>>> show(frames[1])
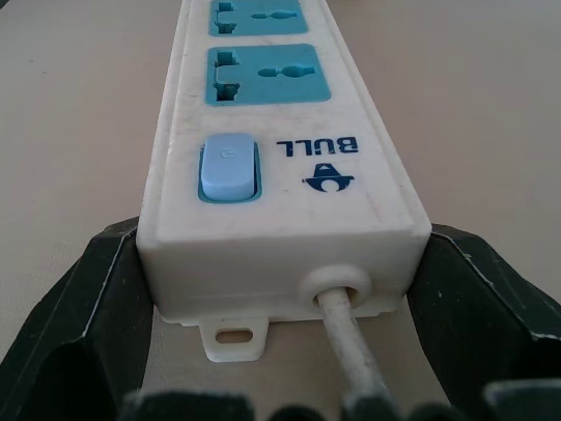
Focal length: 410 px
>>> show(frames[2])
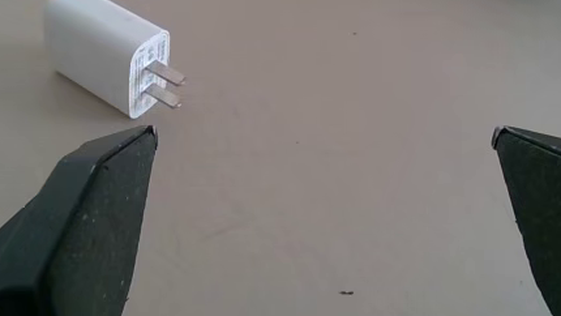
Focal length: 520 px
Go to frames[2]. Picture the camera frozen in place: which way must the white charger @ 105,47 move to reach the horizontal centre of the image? Right
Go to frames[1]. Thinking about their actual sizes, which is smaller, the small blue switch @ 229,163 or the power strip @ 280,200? The small blue switch
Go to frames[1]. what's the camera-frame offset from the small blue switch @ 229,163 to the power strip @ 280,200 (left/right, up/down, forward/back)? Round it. Right by 1 centimetre / down by 1 centimetre / back by 0 centimetres
